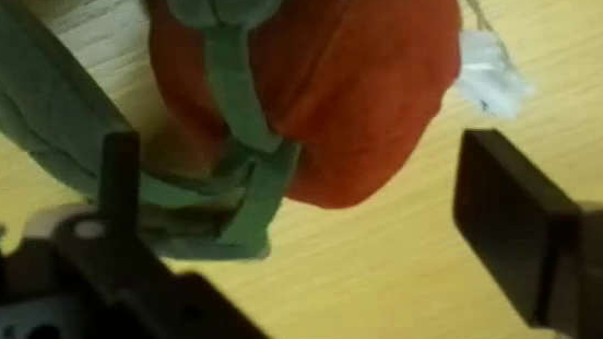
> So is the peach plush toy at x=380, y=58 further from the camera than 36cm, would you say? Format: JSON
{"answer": false}
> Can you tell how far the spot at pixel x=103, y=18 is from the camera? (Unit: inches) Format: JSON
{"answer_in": 9.3}
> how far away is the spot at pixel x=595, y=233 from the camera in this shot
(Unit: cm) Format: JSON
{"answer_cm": 12.4}
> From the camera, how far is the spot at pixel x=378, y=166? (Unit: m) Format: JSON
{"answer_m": 0.204}
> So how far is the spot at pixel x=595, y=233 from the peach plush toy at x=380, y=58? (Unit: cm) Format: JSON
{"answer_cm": 8.0}
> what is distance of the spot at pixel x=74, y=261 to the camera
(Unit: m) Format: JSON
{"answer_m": 0.109}
